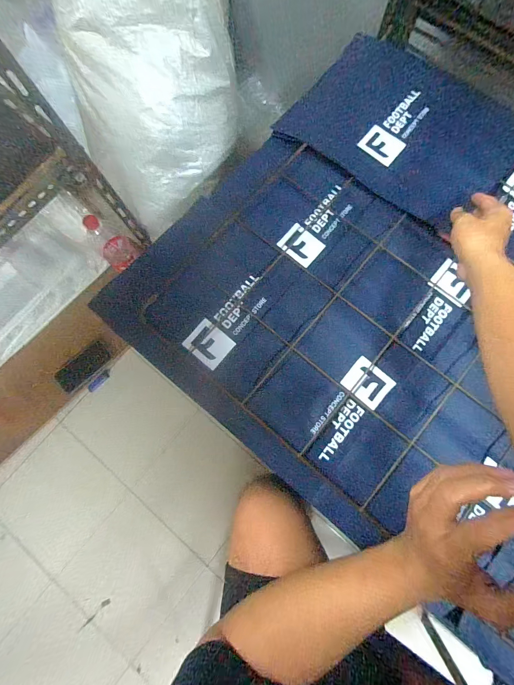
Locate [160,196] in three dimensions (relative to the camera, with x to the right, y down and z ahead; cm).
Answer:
(-25.2, -37.9, 76.5)

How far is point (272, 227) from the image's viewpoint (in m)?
0.461

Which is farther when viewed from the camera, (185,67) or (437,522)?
(185,67)

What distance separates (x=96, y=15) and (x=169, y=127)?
0.665 ft

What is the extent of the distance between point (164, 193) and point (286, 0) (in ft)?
1.868

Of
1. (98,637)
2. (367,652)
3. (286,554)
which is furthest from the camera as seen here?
(98,637)

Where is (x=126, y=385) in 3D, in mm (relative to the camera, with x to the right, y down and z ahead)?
(-430, 141, 973)

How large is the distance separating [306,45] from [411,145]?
1.972 ft

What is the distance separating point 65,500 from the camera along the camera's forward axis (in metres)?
1.024

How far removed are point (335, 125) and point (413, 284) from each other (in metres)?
0.289

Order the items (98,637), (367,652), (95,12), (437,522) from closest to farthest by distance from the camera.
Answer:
(437,522) → (367,652) → (95,12) → (98,637)

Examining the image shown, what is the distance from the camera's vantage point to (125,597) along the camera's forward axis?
0.835 metres

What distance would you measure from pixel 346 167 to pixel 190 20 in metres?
0.451

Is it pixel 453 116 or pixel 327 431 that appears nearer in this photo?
pixel 327 431

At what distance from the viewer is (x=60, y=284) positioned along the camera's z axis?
2.896 feet

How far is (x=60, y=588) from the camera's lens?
0.836m

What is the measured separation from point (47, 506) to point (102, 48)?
4.150ft

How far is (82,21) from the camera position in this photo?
571 mm

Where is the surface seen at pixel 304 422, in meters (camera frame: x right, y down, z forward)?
(0.065, 0.110, 0.403)

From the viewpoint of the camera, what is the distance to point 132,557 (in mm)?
870

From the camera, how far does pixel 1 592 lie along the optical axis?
3.016 ft

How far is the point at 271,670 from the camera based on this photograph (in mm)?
272

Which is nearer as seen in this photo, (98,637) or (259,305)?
(259,305)
